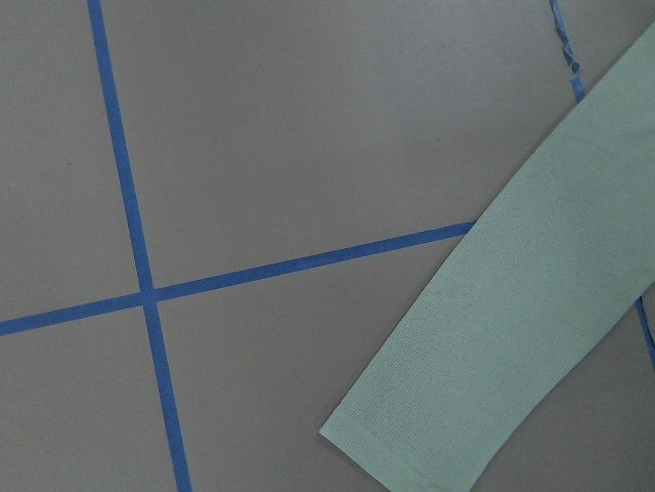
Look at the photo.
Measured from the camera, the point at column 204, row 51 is 395 millimeters away.
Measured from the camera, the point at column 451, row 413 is 382 millimeters away.
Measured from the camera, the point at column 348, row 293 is 384 millimeters away.
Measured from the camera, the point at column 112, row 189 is 371 millimeters away.
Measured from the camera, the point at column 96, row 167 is 372 millimeters away.
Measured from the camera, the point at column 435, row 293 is 392 millimeters away.
